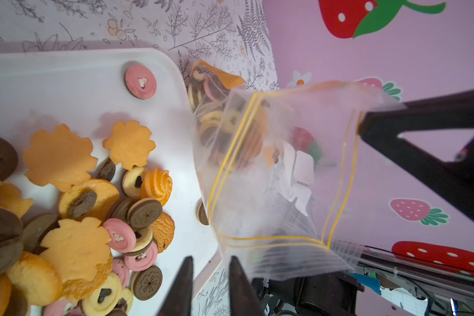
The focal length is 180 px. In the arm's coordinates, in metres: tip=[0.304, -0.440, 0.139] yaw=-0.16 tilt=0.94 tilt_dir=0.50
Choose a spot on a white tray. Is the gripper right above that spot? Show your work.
White tray: at (22, 93)
Going straight down, the gripper lands at: (133, 225)
Error right in the picture ≈ -0.070 m
Error up in the picture ≈ 0.096 m
Picture right, in the arm's axes = (cos(yaw), sin(yaw)) = (cos(-0.16), sin(-0.16)) = (0.987, -0.159)
Picture up, in the arm's axes = (-sin(yaw), cos(yaw)) = (0.159, 0.987)
Move = error right × picture right + error up × picture up = -0.070 × (0.987, -0.159) + 0.096 × (0.159, 0.987) = (-0.054, 0.106) m
Goal = tip + move = (0.304, -0.440) + (-0.054, 0.106) = (0.250, -0.334) m
Length of the move = √((-0.054)² + 0.106²) = 0.119 m
Lined up (within 0.02 m)? 0.119 ≥ 0.02, so no
